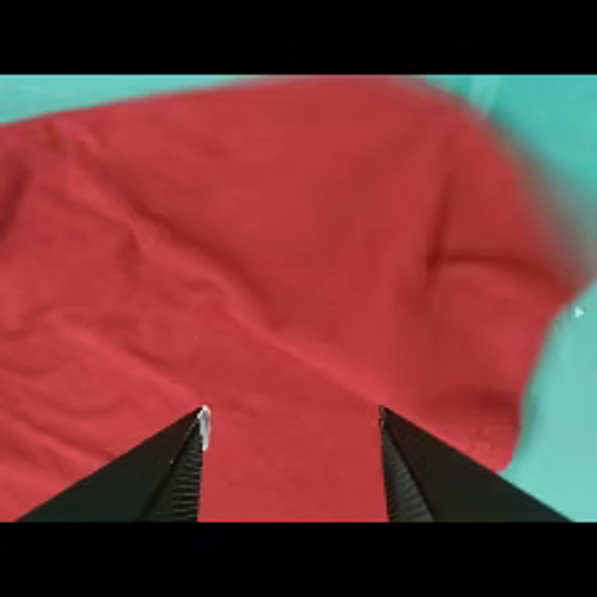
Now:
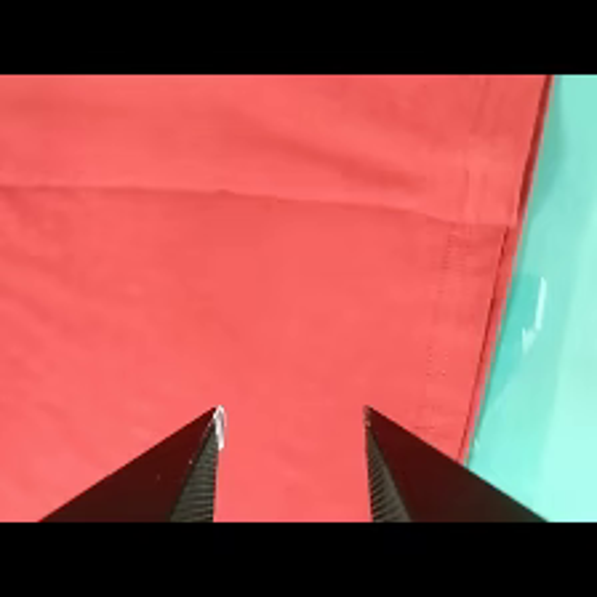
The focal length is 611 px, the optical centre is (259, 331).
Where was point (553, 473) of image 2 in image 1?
out of view
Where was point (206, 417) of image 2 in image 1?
on the gripper
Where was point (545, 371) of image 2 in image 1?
out of view
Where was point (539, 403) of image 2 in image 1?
out of view
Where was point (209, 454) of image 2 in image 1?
on the gripper
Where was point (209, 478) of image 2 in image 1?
on the gripper
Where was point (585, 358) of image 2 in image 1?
out of view
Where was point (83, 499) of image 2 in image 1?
on the gripper
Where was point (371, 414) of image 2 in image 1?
on the gripper
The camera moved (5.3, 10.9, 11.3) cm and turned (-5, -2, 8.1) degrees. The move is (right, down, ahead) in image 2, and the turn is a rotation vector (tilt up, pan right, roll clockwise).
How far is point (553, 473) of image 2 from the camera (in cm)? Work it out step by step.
Same point in image 1: out of view, so can't triangulate
Depth: about 26.6 cm
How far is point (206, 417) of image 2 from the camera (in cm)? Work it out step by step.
Same point in image 1: it moves with the camera, so can't triangulate
Depth: about 15.9 cm
